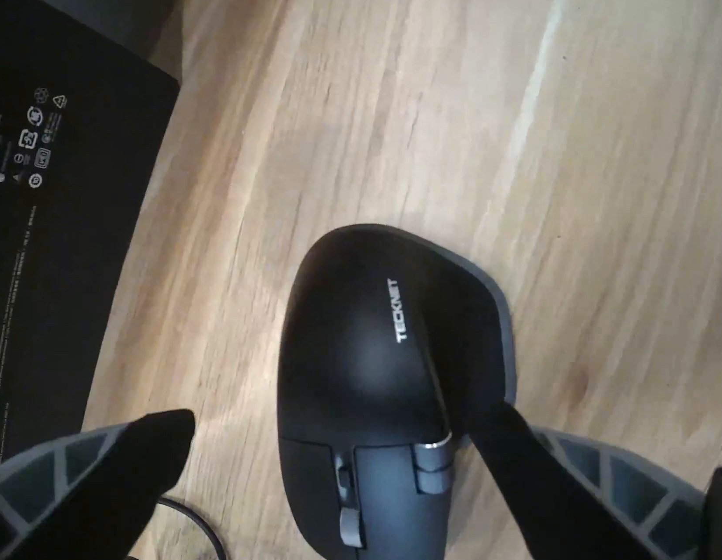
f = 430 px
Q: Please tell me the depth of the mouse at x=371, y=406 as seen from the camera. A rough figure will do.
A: Roughly 11 cm.
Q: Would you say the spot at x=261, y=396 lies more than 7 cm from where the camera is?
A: yep
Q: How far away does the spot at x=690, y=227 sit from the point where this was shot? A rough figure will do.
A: About 13 cm from the camera.
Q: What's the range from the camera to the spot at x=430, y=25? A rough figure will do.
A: It's roughly 15 cm from the lens.
